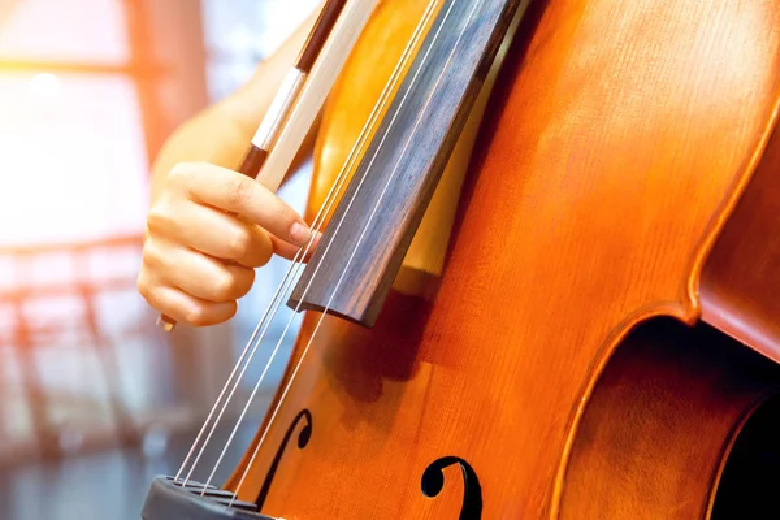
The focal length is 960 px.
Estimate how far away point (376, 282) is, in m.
0.469
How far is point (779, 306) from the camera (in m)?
0.450
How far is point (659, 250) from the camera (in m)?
0.427
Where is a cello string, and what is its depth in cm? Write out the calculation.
Pixel: (289, 278)
Edge pixels: (187, 481), (390, 83)
Size in the image = √((390 − 187)² + (481 − 83)²) = 447 px
Real size ≈ 26.0 cm
Depth = focal length × real size / size in the image = 960 × 26.0 / 447 = 55.8 cm
